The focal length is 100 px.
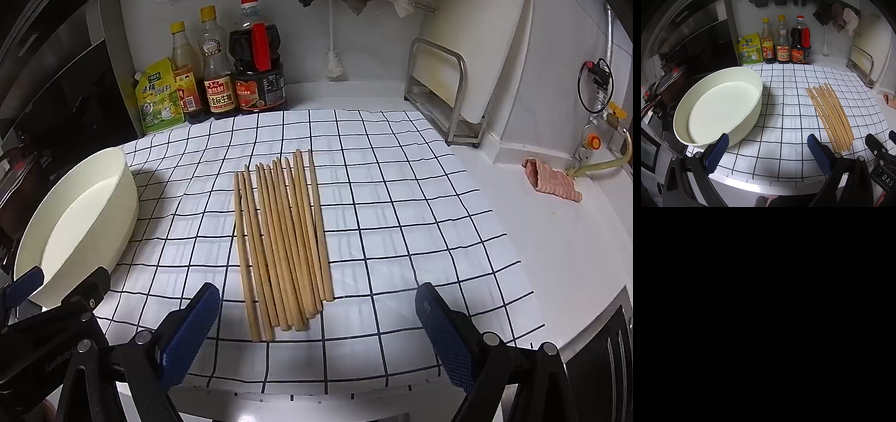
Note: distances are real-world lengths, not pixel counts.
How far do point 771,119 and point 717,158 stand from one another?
7.35 inches

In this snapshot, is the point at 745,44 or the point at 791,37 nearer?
the point at 791,37

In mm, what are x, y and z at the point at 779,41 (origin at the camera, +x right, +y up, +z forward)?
(51, 309, 389)

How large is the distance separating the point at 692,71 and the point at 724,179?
721mm

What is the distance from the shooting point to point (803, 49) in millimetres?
365

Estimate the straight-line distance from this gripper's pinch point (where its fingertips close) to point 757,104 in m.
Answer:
0.072

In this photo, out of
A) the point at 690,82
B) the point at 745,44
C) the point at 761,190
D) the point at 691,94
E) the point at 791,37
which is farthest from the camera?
the point at 745,44

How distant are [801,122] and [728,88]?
10.64 inches

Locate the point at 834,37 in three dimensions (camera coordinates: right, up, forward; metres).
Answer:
(0.372, 0.390, 0.344)

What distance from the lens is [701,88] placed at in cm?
31.2

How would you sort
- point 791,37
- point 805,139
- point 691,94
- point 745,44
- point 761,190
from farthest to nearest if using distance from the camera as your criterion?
point 745,44, point 791,37, point 691,94, point 805,139, point 761,190

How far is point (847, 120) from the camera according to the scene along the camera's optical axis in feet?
0.700

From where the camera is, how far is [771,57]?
45.0cm

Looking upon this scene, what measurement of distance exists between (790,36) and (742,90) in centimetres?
34.9

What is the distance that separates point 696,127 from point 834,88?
0.492m

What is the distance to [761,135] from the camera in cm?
22.2

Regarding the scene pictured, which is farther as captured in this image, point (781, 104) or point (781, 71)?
point (781, 71)

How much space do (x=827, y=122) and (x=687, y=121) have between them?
428mm

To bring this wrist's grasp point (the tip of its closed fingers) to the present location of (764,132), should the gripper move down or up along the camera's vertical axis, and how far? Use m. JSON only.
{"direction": "down", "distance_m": 0.026}

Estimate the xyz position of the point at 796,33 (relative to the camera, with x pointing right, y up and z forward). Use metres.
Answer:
(0.126, 0.328, 0.334)

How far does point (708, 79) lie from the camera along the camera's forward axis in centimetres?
31.6

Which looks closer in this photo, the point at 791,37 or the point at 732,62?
the point at 791,37

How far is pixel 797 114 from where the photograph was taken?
0.254m

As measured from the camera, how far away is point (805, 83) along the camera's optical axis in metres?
0.340

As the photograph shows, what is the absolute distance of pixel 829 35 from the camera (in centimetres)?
34.7

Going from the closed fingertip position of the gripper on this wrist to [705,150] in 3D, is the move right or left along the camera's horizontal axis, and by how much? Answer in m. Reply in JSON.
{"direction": "left", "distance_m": 0.057}

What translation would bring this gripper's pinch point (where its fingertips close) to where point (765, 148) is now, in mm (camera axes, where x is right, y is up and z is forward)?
(-6, -55, 69)
